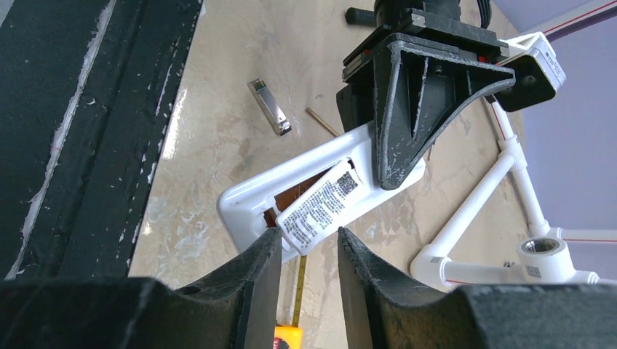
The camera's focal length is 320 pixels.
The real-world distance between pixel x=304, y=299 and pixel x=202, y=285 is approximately 24.7 centimetres.
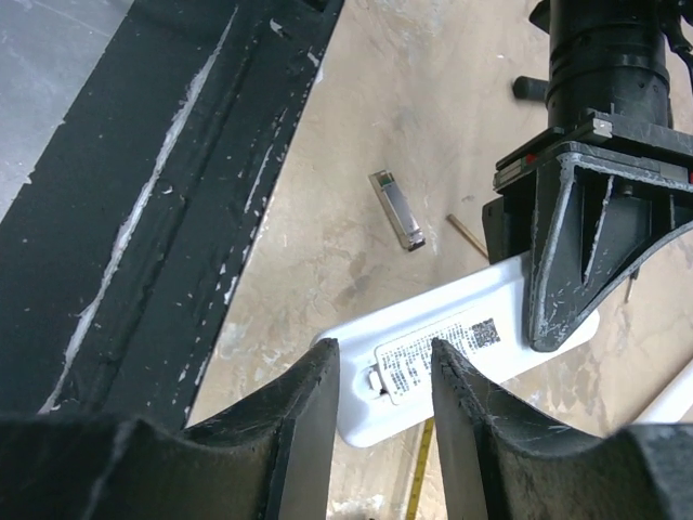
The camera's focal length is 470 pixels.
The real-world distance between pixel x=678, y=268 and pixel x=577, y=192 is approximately 38.3 centimetres.
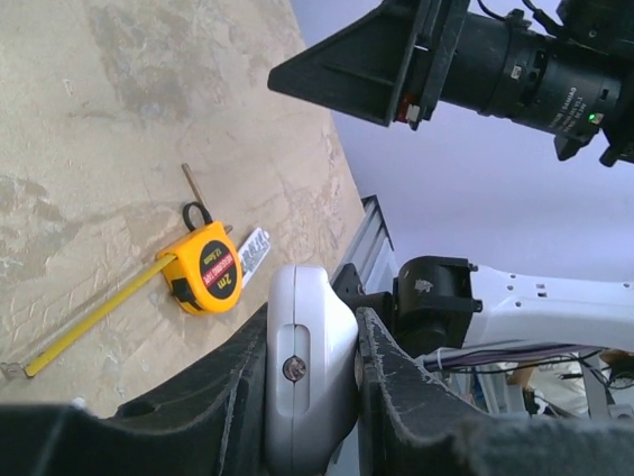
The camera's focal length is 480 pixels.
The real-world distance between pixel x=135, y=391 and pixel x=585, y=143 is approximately 30.8 centimetres.
